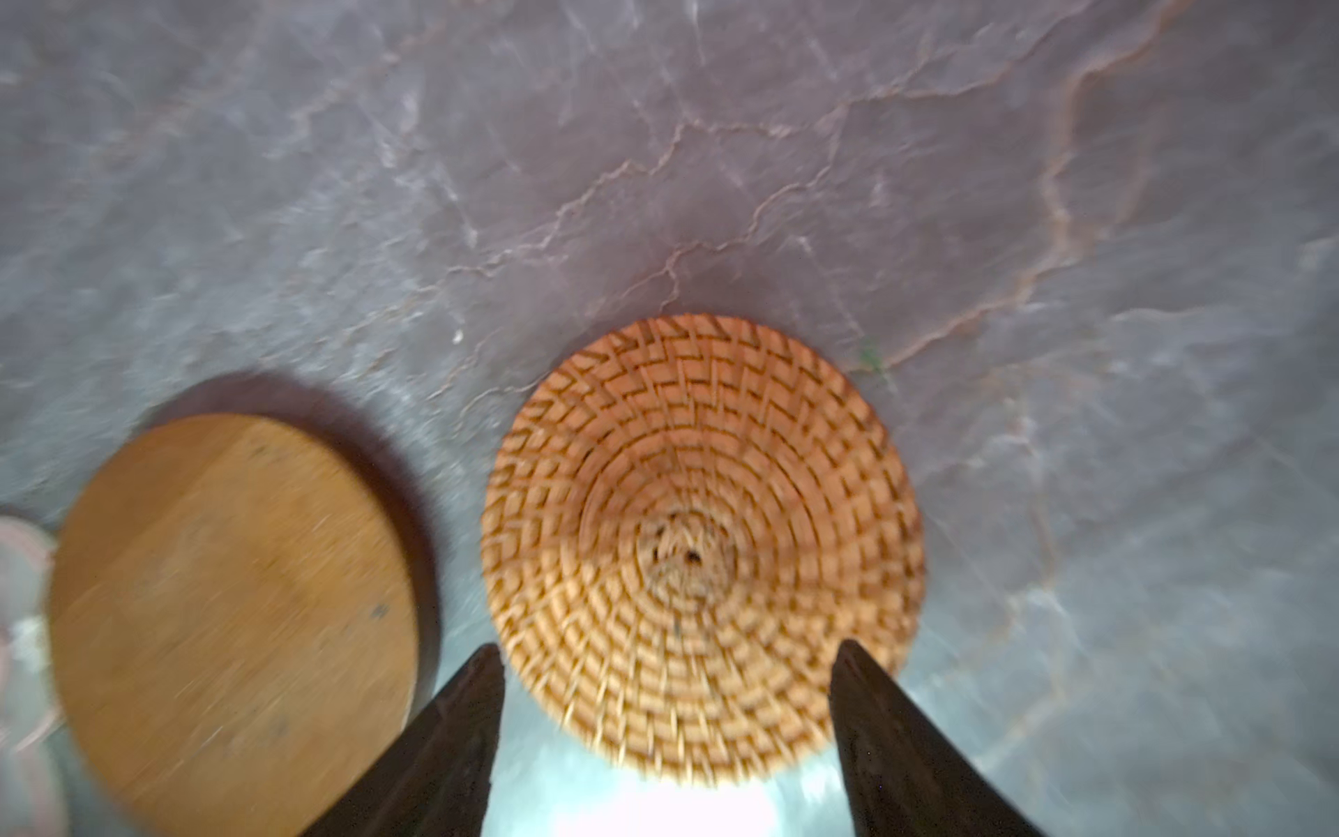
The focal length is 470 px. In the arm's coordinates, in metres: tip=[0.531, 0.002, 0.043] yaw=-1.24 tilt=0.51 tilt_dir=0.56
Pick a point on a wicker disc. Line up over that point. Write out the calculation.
Wicker disc: pixel (697, 536)
Spot straight below the gripper: (675, 631)
Offset right in the image ≈ 0.006 m
Offset up in the image ≈ 0.022 m
Image right, in the arm's axes = (cos(yaw), sin(yaw)) = (cos(-1.24), sin(-1.24)) = (0.325, -0.946)
Image up, in the arm's axes = (-sin(yaw), cos(yaw)) = (0.946, 0.325)
Move = offset right × image right + offset up × image up = 0.006 × (0.325, -0.946) + 0.022 × (0.946, 0.325) = (0.023, 0.001) m
Goal = tip + move = (0.531, 0.002) + (0.023, 0.001) = (0.554, 0.003) m
Length of the move = √(0.023² + 0.001²) = 0.023 m
Lined up before moving (within 0.02 m)? 0.023 ≥ 0.02, so no
